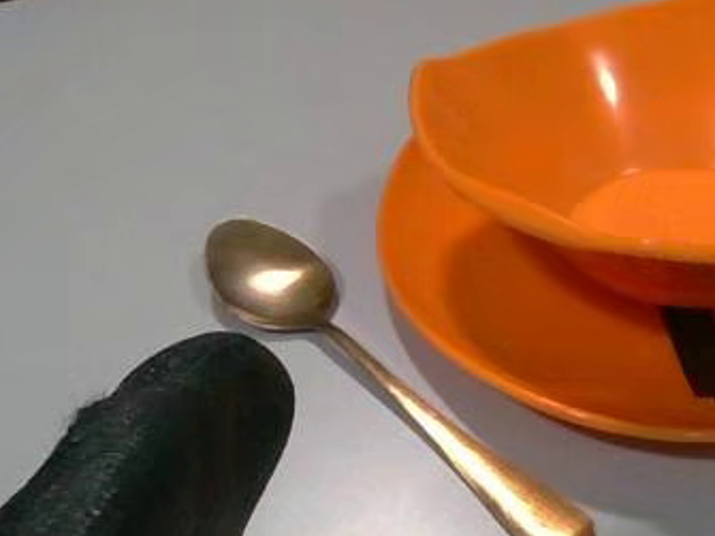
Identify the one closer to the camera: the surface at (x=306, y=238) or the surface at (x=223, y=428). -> surface at (x=223, y=428)
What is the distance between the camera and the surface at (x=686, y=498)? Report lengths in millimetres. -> 220
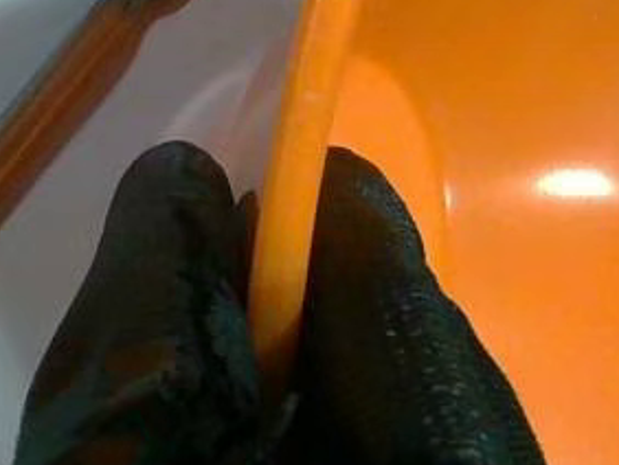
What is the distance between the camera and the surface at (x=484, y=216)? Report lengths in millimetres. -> 199
